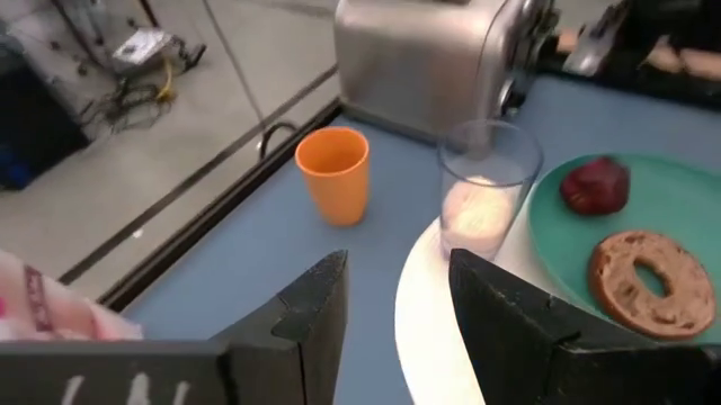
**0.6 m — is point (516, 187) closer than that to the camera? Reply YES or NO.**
YES.

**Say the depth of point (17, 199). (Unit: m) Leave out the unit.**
1.718

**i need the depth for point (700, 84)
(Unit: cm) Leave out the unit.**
57.3

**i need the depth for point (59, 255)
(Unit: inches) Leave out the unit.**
58.2

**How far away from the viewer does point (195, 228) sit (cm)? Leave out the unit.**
44.0

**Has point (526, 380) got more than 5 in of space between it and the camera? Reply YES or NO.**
NO.

